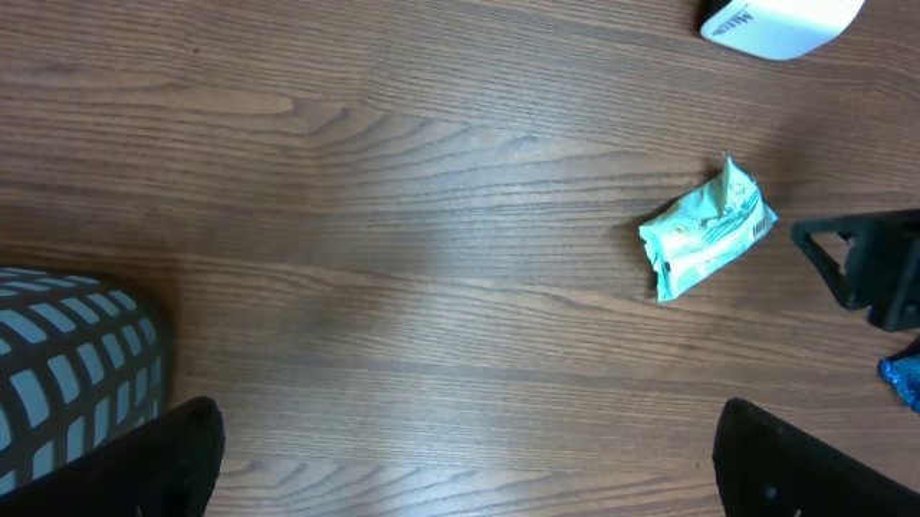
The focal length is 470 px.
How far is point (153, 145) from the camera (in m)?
0.333
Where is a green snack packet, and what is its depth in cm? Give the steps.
Pixel: (720, 217)
Edge pixels: (654, 269), (757, 187)
Size in pixels = √((757 − 654)² + (269 − 187)²) = 132 px
Physical size ≈ 10.7 cm
Depth = focal length × physical size ÷ size in pixels = 470 × 10.7 ÷ 132 = 38.1 cm
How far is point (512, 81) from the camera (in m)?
0.362
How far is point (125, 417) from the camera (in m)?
0.264
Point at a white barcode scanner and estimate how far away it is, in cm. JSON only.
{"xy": [774, 29], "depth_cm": 34.1}
